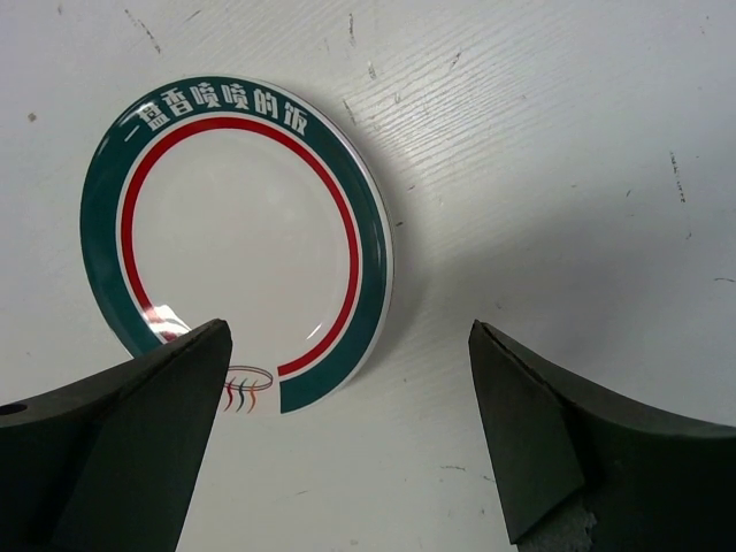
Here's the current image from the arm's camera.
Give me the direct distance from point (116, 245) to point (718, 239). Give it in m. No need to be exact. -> The distance is about 0.34 m.
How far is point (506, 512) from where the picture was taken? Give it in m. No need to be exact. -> Point (506, 512) sits about 0.11 m away.
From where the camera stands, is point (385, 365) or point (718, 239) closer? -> Looks like point (718, 239).
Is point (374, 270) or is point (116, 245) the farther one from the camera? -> Point (116, 245) is further away.
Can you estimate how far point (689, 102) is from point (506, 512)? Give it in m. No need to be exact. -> roughly 0.21 m
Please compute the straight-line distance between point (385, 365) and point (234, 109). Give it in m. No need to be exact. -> Around 0.17 m.
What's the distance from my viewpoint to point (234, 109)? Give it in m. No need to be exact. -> I'd estimate 0.24 m.
